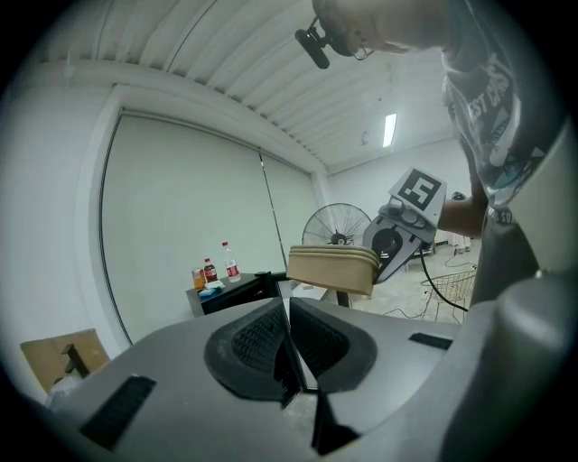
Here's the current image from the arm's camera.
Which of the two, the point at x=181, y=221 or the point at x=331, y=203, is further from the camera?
Probably the point at x=331, y=203.

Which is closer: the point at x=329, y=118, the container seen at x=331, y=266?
The nearer one is the container seen at x=331, y=266.

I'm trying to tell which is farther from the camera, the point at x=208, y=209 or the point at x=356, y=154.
The point at x=356, y=154, by depth.

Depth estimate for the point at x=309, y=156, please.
Approximately 274 cm.

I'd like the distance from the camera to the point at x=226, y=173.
It's about 130 cm away.

